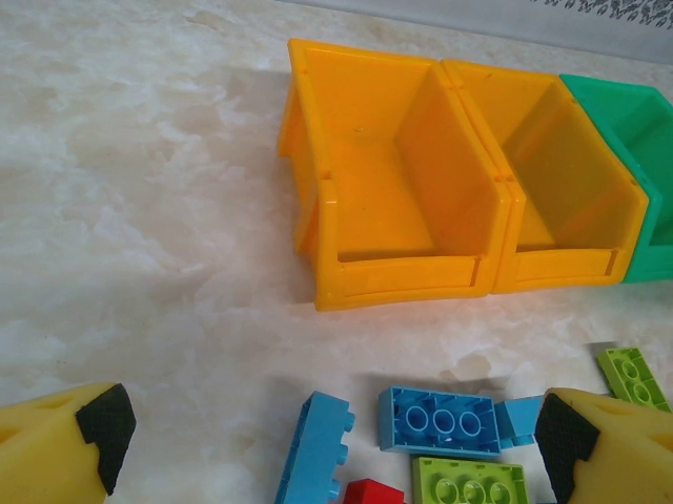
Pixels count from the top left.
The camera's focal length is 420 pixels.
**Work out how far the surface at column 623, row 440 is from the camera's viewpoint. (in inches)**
2.7 inches

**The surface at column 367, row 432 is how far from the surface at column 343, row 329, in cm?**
6.3 centimetres

